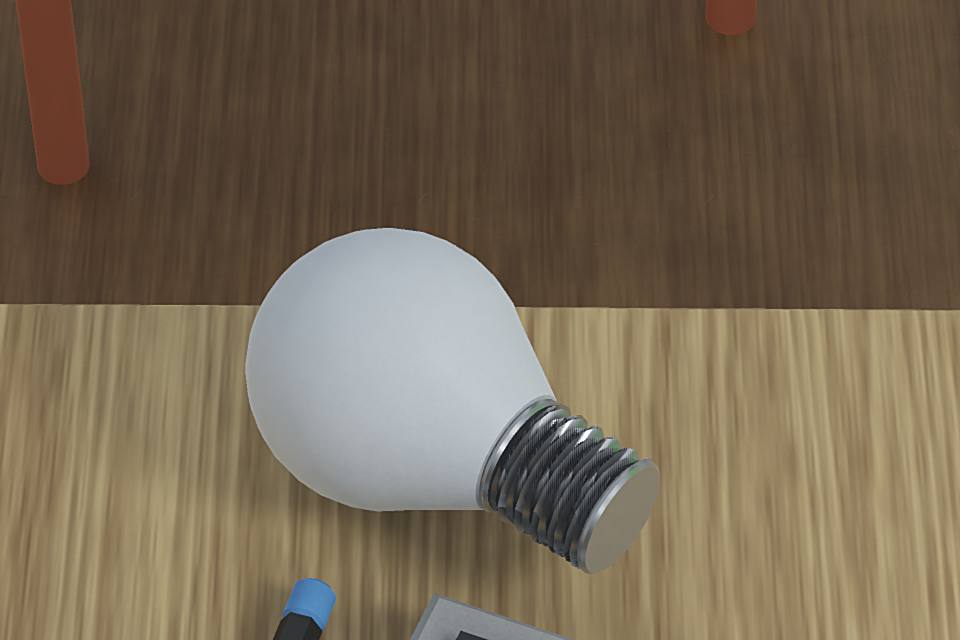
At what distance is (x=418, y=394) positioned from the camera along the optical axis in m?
0.718

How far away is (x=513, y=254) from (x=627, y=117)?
0.117 m

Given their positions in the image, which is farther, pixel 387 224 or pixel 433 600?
pixel 387 224

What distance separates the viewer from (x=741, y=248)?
77.97 inches

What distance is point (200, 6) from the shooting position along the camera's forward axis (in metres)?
2.093

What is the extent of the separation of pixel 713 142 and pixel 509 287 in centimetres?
15.1

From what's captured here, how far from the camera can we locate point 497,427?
720mm

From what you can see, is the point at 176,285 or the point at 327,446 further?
the point at 176,285

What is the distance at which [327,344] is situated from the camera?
0.720 metres

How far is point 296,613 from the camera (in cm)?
73.2

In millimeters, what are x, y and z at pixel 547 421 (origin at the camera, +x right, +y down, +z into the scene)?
(13, 20, 724)

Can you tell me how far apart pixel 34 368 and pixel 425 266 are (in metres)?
0.100

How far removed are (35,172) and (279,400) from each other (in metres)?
1.305

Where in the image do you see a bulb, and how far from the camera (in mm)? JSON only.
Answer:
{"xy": [432, 398], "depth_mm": 718}

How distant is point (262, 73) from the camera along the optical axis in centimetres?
206.0

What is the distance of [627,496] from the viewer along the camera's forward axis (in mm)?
717

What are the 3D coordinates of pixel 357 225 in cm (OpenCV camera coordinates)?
(-6.5, -5.0, 199.0)
